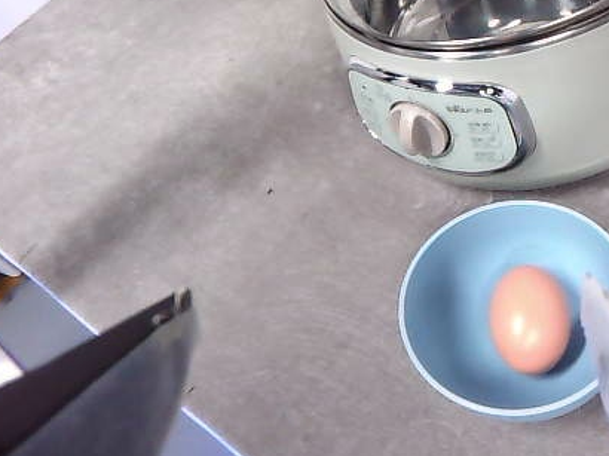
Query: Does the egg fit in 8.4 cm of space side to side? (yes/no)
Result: Yes
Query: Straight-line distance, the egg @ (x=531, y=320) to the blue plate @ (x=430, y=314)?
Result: 5.6 cm
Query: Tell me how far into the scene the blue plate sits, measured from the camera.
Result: 37.1 cm
